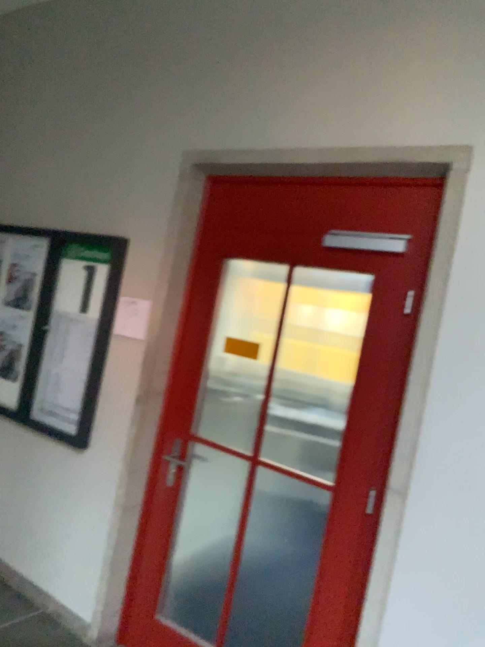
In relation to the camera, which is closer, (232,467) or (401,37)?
(401,37)

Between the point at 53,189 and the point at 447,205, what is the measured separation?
2.34 meters

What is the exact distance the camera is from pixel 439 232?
1.99 m

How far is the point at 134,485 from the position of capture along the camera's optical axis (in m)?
2.66

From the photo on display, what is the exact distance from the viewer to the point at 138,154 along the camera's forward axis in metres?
2.91

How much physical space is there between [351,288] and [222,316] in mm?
786

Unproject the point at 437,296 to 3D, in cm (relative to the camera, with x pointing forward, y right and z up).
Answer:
(195, 70, 7)

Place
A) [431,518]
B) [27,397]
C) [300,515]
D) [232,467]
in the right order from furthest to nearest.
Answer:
[27,397], [232,467], [300,515], [431,518]

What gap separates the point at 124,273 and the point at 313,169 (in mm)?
1144

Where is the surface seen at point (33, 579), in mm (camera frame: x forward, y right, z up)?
(2971, -1143, -1435)

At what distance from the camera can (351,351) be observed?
2180 millimetres

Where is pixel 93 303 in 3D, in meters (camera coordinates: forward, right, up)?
(2.97, -0.81, 0.07)

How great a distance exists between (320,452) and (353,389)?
0.97 ft

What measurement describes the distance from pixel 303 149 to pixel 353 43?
18.7 inches

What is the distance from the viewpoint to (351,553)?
2107 millimetres

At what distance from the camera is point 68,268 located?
3111 millimetres

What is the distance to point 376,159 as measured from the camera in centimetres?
215

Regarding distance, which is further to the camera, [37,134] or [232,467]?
[37,134]

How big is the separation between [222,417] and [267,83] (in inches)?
62.1

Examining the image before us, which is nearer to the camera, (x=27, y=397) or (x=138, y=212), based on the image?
(x=138, y=212)

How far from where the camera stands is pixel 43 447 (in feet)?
10.1

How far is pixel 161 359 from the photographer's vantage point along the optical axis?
2.67 metres

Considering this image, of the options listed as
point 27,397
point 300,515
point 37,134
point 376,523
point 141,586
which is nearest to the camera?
point 376,523
